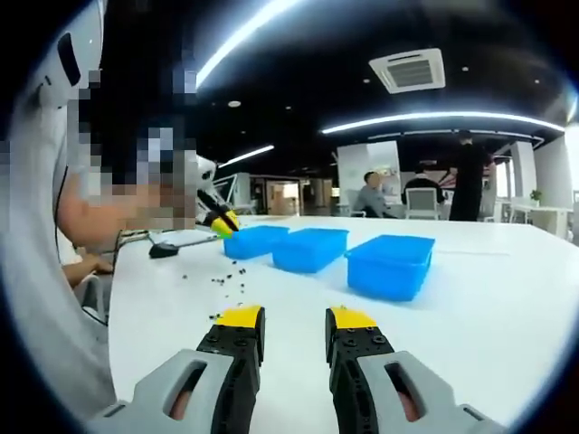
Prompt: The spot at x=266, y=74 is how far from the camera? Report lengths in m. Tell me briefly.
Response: Its depth is about 2.05m.

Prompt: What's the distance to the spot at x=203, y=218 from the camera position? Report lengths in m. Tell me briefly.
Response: The spot at x=203, y=218 sits about 0.35m away.

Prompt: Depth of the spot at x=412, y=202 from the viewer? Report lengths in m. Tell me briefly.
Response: 2.26m from the camera.

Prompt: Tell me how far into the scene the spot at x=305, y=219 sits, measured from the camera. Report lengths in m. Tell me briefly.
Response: Roughly 1.18m from the viewpoint.

